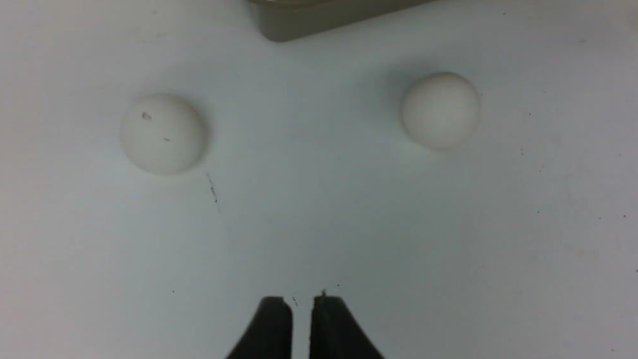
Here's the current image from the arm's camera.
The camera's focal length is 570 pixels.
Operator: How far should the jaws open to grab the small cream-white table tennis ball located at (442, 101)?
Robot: Probably around 39 mm.
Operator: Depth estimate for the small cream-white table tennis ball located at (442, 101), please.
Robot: It's about 290 mm away.
